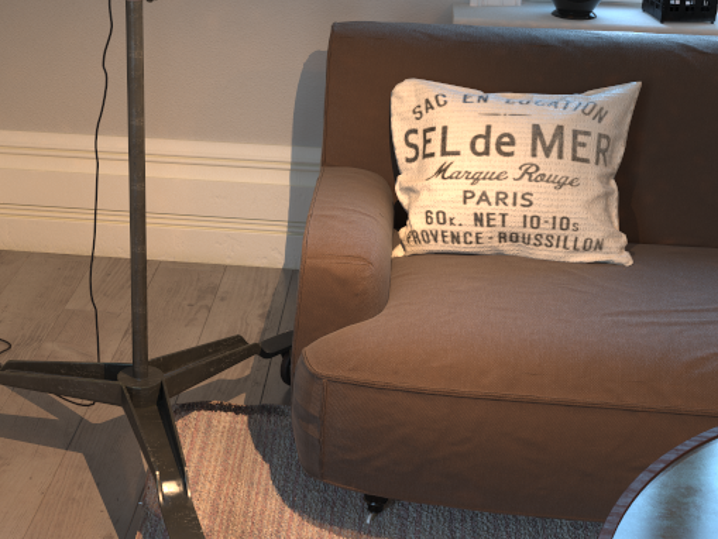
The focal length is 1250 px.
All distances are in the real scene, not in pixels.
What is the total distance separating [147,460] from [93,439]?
0.40m

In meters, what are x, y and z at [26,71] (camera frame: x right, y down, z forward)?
(-0.93, -0.55, 3.40)

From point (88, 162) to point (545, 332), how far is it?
1660 mm

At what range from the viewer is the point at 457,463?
2252 mm

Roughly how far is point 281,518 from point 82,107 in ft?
4.93

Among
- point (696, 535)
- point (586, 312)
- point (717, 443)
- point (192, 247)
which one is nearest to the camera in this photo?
point (696, 535)

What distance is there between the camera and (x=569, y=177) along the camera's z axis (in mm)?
2562

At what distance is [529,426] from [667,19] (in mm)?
1333

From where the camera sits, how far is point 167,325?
3197 millimetres

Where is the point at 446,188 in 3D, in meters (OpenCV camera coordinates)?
(0.18, -0.17, 2.58)

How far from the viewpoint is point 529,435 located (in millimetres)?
2225

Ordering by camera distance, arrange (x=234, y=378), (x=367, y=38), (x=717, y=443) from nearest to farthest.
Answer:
1. (x=717, y=443)
2. (x=367, y=38)
3. (x=234, y=378)

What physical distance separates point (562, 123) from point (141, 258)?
0.89m

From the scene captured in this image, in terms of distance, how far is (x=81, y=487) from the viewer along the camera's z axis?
99.7 inches

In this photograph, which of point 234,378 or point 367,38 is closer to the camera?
point 367,38

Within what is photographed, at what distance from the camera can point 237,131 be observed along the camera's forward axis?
11.3 ft

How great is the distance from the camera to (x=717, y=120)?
2713 mm

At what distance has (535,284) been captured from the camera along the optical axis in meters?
2.47

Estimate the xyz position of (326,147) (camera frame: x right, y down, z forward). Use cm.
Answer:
(-7, -27, 279)

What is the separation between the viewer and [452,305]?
2368 millimetres

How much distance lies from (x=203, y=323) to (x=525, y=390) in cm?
121

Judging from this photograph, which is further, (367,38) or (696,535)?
(367,38)

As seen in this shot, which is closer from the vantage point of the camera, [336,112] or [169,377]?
[169,377]
